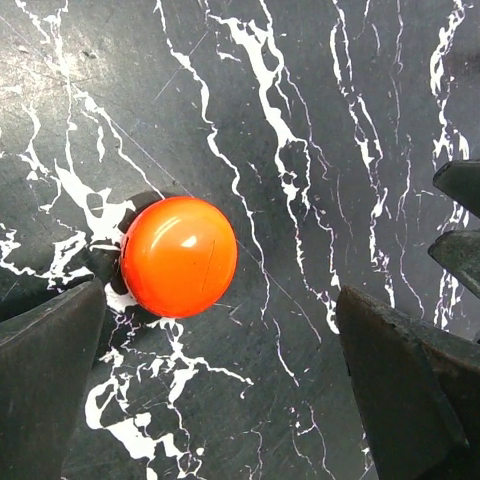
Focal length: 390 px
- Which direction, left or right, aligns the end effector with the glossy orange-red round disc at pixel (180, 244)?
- Left.
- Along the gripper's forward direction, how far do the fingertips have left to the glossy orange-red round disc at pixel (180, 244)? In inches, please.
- Approx. 0.5 inches.
